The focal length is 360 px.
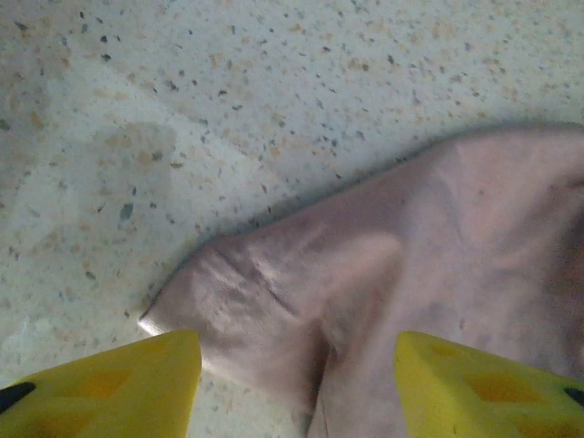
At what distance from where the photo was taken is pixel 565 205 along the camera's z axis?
0.656ft

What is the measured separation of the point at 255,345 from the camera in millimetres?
136

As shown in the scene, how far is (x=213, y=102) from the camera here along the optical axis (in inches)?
4.58

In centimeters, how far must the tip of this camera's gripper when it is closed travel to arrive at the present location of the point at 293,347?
5.3

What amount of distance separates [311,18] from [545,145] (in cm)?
15.0

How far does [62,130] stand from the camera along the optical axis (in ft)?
0.33

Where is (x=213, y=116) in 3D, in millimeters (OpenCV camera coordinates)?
(-26, -34, 117)

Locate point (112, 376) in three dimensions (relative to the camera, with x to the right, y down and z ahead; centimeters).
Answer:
(-3.6, 3.2, 7.1)

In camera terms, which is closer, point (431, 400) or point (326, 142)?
point (431, 400)

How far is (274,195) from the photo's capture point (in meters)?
0.13

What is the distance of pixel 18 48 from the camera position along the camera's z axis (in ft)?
0.31

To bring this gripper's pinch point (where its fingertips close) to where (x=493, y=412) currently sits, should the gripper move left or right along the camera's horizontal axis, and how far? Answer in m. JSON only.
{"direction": "right", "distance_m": 0.031}

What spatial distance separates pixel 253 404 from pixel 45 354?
0.07 m

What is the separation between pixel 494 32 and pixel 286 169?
0.404 ft

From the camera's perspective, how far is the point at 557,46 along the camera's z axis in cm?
18.4

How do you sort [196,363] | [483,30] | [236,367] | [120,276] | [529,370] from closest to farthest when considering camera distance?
[529,370] → [196,363] → [120,276] → [236,367] → [483,30]

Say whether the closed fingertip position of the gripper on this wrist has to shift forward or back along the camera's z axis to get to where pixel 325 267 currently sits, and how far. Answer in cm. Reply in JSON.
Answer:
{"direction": "forward", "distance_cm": 3.8}

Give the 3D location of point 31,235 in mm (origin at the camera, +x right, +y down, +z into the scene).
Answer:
(-75, 5, 101)

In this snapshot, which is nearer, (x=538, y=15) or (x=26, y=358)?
(x=26, y=358)

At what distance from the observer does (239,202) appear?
4.93 inches

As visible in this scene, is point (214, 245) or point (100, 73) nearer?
point (100, 73)

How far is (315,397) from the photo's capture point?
0.15 metres

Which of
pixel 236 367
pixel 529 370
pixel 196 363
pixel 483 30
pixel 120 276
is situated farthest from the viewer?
pixel 483 30

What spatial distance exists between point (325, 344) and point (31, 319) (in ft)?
0.33

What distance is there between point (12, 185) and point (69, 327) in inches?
1.77

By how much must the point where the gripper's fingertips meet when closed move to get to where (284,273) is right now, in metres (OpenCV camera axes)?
(-0.004, -0.014, 0.039)

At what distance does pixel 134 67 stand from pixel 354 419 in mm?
140
